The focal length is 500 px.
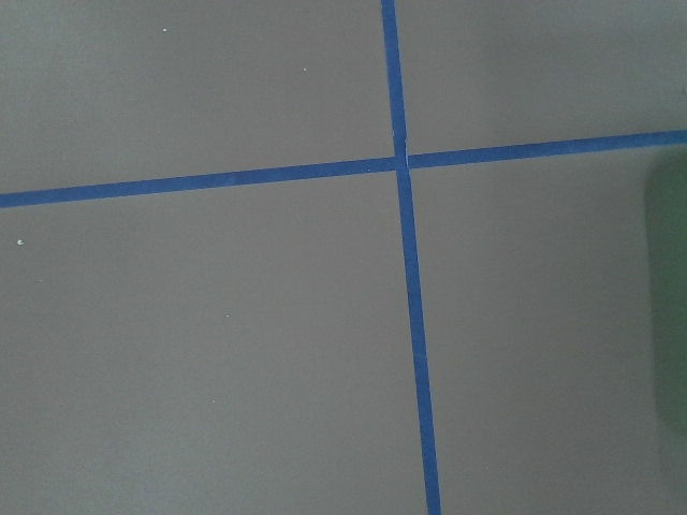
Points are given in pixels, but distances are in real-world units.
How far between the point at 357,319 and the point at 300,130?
14.3 centimetres

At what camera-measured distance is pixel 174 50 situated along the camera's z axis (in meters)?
0.358

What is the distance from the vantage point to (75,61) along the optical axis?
359 millimetres

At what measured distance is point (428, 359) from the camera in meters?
0.363

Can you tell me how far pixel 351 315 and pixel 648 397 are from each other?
0.734ft

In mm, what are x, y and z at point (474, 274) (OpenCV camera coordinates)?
(95, 10, 359)

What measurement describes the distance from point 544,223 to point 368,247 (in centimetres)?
12.7

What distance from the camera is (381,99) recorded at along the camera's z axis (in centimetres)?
35.5

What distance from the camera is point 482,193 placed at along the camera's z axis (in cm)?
35.6

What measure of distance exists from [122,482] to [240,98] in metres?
0.298

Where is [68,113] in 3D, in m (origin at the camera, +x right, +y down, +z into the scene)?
(-0.200, -0.106, 0.361)

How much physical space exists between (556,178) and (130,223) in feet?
1.012

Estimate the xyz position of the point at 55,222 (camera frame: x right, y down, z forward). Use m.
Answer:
(-0.211, -0.027, 0.364)

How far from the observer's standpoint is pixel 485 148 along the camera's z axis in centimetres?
35.6

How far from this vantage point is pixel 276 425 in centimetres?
36.7

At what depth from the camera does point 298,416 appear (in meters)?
0.367

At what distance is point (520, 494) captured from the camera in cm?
36.5

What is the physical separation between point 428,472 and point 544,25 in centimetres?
33.3
